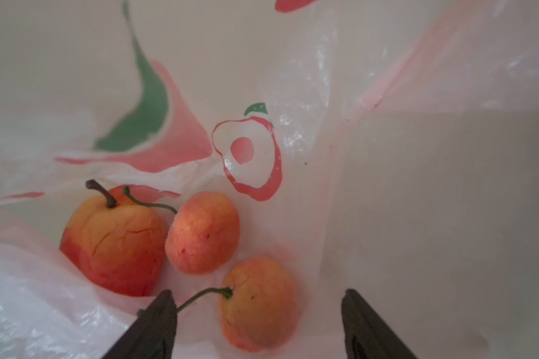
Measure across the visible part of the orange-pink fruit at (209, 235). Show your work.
True span ≈ 4.0 cm
Edges: (172, 223), (238, 245)
Span in pixels = √((238 − 172)² + (245 − 223)²) = 70 px
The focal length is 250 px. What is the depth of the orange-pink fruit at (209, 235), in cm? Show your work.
Depth = focal length × true span ÷ span in pixels = 250 × 4.0 ÷ 70 = 14.3 cm
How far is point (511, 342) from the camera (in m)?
0.109
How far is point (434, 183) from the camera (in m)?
0.133
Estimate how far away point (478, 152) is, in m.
0.129
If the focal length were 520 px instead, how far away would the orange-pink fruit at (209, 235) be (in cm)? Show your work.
Depth = focal length × true span ÷ span in pixels = 520 × 4.0 ÷ 70 = 29.7 cm
